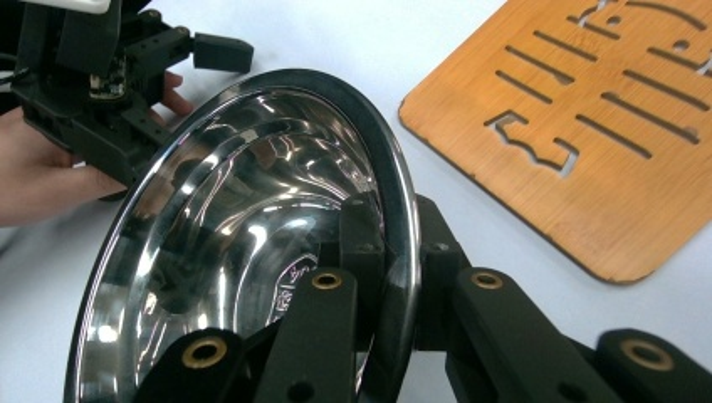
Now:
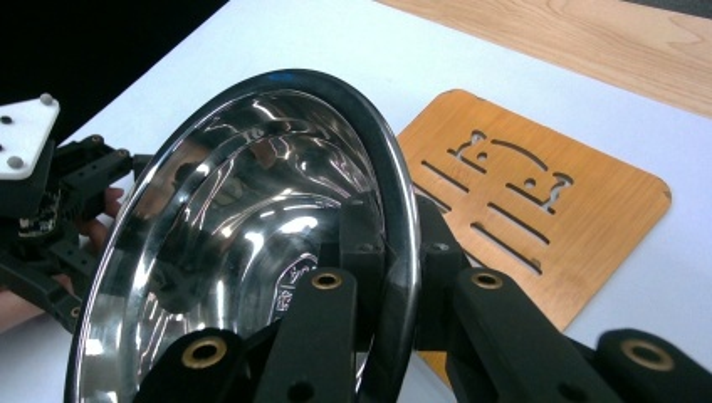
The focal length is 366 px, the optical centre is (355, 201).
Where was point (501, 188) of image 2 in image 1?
[641, 53]
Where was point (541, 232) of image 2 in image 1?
[697, 98]
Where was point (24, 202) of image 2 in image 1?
[96, 49]
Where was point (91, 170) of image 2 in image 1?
[152, 44]
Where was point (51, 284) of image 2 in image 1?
[130, 146]
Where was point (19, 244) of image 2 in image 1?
[89, 107]
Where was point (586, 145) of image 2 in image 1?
out of view
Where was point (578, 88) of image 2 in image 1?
out of view
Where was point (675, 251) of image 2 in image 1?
out of view
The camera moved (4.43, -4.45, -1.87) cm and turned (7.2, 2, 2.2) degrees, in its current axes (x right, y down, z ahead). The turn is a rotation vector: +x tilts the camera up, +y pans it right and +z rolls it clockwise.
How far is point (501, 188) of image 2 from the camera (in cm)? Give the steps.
Same point in image 1: (641, 53)
Lens distortion: small
With the camera's turn undone = (641, 53) rotated by (-7.2, -2, -2.2) degrees = (605, 97)
Shift in x = 605 - 501 = 104 px
Pixels from centre = 605 - 355 = 250 px
Depth = (focal length × move right - pixels from centre × move ahead) / shift = (366 × 4.43 - 250 × (-1.87)) / 104 = (1621.38 - (-467.5)) / 104 = 2088.88 / 104 = 20.1 cm
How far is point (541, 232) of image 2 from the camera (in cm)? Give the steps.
Same point in image 1: (697, 98)
Lens distortion: small
With the camera's turn undone = (697, 98) rotated by (-7.2, -2, -2.2) degrees = (662, 137)
Shift in x = 662 - 541 = 121 px
Pixels from centre = 662 - 355 = 307 px
Depth = (focal length × move right - pixels from centre × move ahead) / shift = (366 × 4.43 - 307 × (-1.87)) / 121 = (1621.38 - (-574.09)) / 121 = 2195.47 / 121 = 18.1 cm
